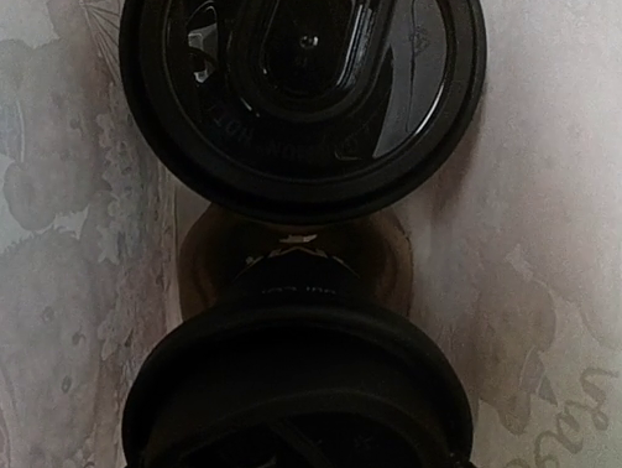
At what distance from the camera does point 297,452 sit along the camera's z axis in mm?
75

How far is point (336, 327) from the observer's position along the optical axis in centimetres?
8.8

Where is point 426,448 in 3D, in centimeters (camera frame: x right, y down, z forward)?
(2.4, 4.3, 7.4)

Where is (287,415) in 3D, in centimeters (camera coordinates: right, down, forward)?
(-0.4, 3.3, 7.2)

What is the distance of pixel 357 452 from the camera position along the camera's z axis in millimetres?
76

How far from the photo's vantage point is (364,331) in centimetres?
8.8

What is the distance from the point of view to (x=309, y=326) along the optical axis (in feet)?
0.289

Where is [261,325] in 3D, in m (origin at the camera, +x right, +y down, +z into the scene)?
(-0.010, 0.019, 0.087)

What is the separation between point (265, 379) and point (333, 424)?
16 millimetres

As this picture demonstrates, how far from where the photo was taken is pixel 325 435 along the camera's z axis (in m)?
0.074

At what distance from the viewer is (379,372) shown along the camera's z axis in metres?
0.080

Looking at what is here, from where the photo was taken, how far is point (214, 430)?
69 mm

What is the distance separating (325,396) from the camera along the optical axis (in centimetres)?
7.2
